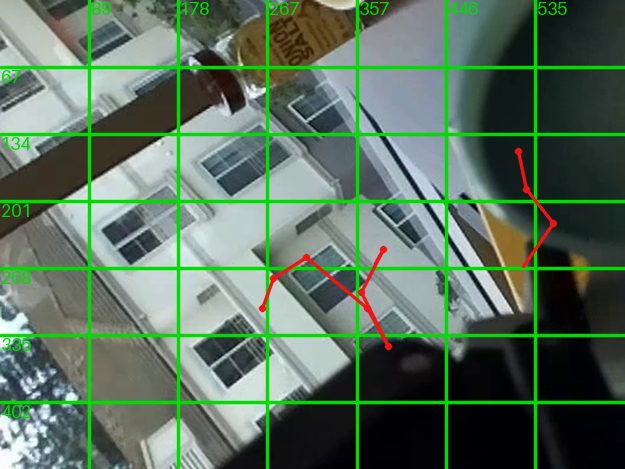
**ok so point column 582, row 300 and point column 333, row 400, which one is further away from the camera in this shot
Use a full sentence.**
Between point column 582, row 300 and point column 333, row 400, the object deeper in the scene is point column 582, row 300.

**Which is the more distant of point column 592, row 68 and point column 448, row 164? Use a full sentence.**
For point column 592, row 68 versus point column 448, row 164, the deeper object is point column 448, row 164.

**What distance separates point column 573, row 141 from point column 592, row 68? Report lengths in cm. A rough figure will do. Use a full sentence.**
The distance of point column 573, row 141 from point column 592, row 68 is about 1 cm.

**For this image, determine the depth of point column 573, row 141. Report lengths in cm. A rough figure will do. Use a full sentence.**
Point column 573, row 141 appears at a camera distance of 12 cm.

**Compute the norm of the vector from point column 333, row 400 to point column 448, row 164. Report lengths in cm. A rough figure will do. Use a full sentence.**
The estimated distance from point column 448, row 164 to point column 333, row 400 is 52 cm.

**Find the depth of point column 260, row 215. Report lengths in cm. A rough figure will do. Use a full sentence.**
The depth of point column 260, row 215 is 540 cm.

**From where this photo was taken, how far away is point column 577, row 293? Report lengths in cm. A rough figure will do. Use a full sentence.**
Measured from the camera, point column 577, row 293 is 14 cm away.

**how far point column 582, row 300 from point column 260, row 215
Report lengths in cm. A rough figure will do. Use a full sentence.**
Taking depth into account, point column 582, row 300 and point column 260, row 215 are 528 cm apart.

